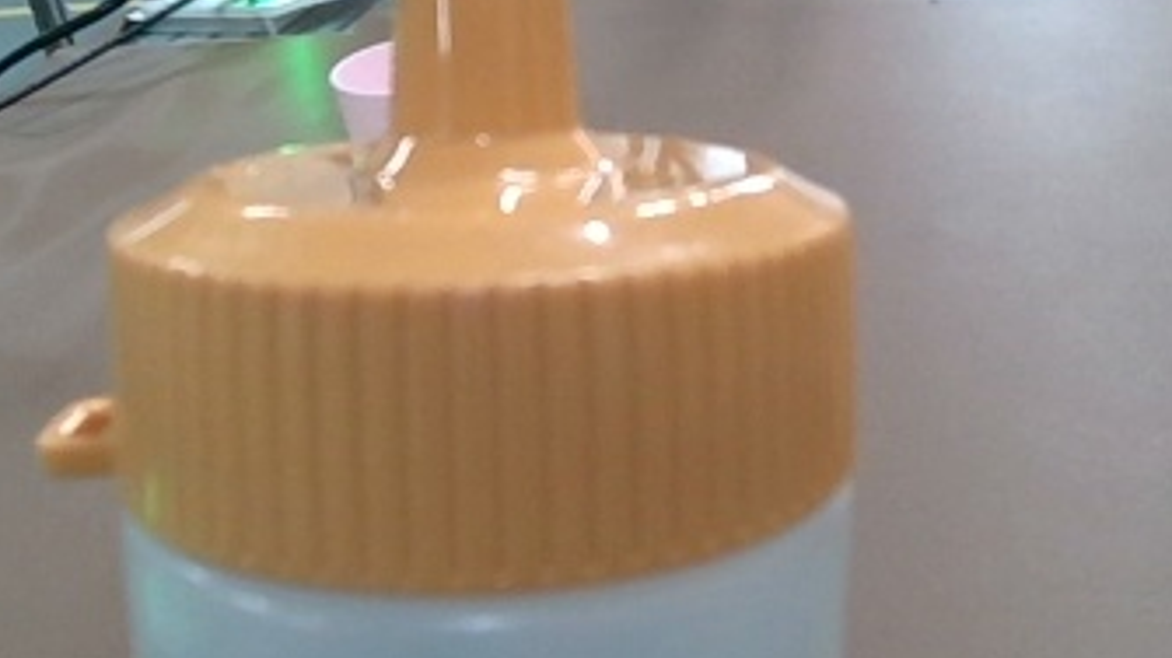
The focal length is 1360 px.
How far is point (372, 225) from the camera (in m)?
0.081
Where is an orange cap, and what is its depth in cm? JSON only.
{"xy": [498, 348], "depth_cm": 7.5}
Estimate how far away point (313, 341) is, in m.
0.075
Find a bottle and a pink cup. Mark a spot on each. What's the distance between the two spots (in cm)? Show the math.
Bottle: pixel (474, 428), depth ≈ 7.5 cm
Pink cup: pixel (365, 71), depth ≈ 59.8 cm
Gap in the image plane ≈ 12.9 cm
Depth gap = 59.8 - 7.5 = 52.3 cm
Straight-line distance = √(gap in the image plane² + depth gap²) = √(12.9² + 52.3²) = 53.9 cm
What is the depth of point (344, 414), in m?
0.075
